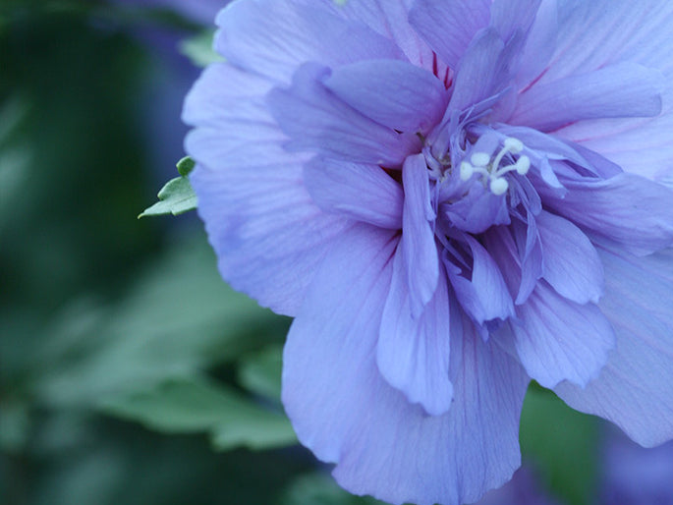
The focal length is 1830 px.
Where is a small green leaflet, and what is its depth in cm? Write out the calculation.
Position in the image: (206, 414)
Opposite edges: (104, 400), (293, 431)
Size in the image = √((293 − 104)² + (431 − 400)²) = 192 px
Actual size ≈ 3.0 cm
Distance from the camera = focal length × actual size / size in the image = 1830 × 3.0 / 192 = 28.6 cm
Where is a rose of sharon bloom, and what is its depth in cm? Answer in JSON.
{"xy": [484, 183], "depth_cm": 23.5}
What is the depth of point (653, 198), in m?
0.233
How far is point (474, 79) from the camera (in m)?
0.233
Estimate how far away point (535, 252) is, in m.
0.238
